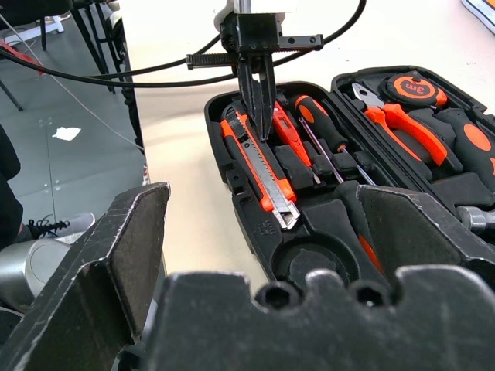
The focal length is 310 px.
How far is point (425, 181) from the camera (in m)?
0.25
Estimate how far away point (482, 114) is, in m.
0.31
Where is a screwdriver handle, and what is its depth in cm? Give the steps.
Location: (308, 107)
Opposite edges: (313, 128), (329, 116)
Span in the image = sqrt((329 - 313)**2 + (128 - 116)**2) = 20 px
Actual span ~ 2.1 cm
Distance = focal length * actual span / span in the image = 310 * 2.1 / 20 = 32.5 cm
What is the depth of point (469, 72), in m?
0.43
